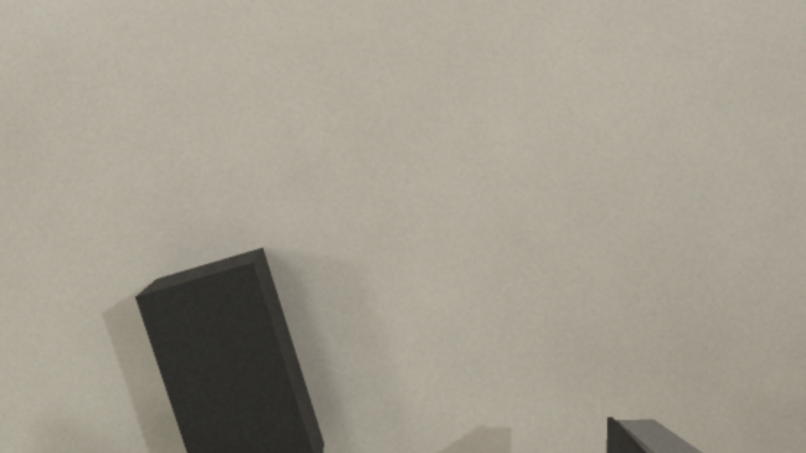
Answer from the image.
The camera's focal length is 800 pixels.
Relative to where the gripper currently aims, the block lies 0.7 cm left and 0.7 cm up.
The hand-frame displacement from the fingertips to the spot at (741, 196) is 8.5 cm right, 3.7 cm up and 2.4 cm forward.
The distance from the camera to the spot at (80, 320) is 15.1 cm.
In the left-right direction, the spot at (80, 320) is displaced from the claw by 3.8 cm left.
